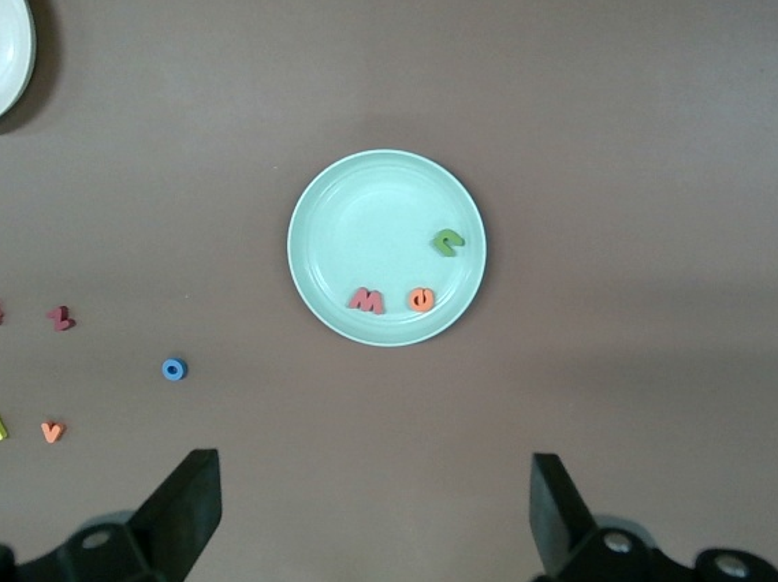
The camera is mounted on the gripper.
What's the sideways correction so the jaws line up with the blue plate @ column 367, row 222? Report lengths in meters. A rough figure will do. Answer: Best guess: 0.03 m left.
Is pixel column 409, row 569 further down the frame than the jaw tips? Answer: Yes.
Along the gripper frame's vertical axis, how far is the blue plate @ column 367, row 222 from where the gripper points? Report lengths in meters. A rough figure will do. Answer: It's 0.07 m up.
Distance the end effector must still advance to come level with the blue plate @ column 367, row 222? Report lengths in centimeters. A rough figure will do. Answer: The blue plate @ column 367, row 222: 39 cm.
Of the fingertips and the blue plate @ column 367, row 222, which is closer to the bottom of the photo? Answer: The fingertips are closer to the bottom edge than the blue plate @ column 367, row 222.
